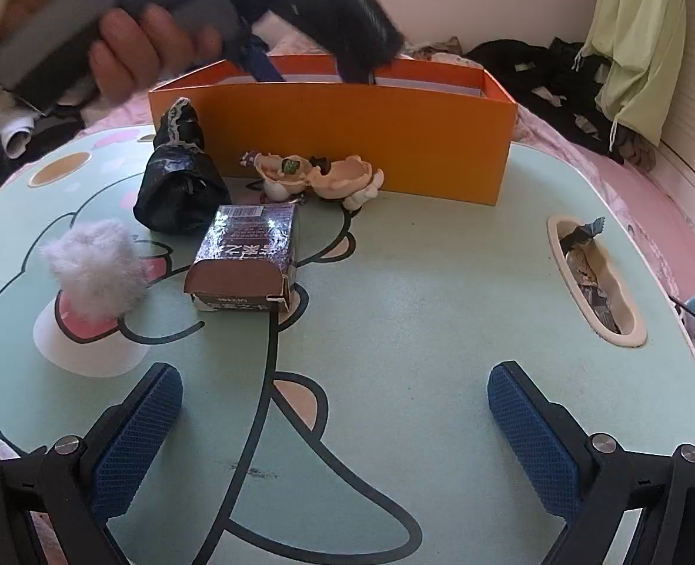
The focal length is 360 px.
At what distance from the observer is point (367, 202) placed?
221mm

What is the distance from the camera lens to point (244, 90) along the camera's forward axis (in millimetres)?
194

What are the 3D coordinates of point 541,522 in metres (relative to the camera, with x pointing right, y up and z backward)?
(0.066, -0.081, -0.088)

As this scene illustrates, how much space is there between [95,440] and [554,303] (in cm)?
19.6

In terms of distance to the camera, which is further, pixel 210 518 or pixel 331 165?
pixel 331 165

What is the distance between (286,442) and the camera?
0.110m

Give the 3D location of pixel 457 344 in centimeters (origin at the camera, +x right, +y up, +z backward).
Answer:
(4.6, -2.6, -14.5)

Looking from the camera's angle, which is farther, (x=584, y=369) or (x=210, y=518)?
(x=584, y=369)

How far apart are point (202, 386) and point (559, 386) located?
0.143m

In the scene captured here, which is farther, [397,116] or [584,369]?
[397,116]

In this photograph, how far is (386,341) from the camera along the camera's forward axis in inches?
5.67

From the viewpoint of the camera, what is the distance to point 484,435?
0.115 metres

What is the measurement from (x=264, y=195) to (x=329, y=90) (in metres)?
0.078

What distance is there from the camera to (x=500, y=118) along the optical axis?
0.596 ft

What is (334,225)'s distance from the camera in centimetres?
20.0

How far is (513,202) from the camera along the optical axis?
23.6cm

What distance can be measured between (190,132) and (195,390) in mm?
153
